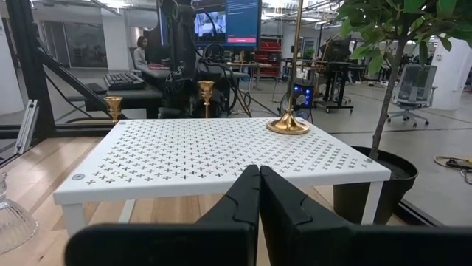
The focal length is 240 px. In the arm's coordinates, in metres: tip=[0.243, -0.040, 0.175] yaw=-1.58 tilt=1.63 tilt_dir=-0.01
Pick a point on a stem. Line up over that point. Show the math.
Stem: pixel (402, 43)
Going straight down, the gripper lands: below the image
Offset right in the image ≈ 0.210 m
Offset up in the image ≈ 0.245 m
Image right, in the arm's axes = (cos(yaw), sin(yaw)) = (cos(-1.58), sin(-1.58)) = (-0.009, -1.000)
Image up, in the arm's axes = (-sin(yaw), cos(yaw)) = (1.000, -0.009)
Move = offset right × image right + offset up × image up = 0.210 × (-0.009, -1.000) + 0.245 × (1.000, -0.009) = (0.243, -0.212) m
New position = tip + move = (0.243, -0.040) + (0.243, -0.212) = (0.486, -0.252) m
Distance to move = √(0.243² + (-0.212)²) = 0.322 m
Lined up before moving (within 0.02 m)? 0.322 ≥ 0.02, so no
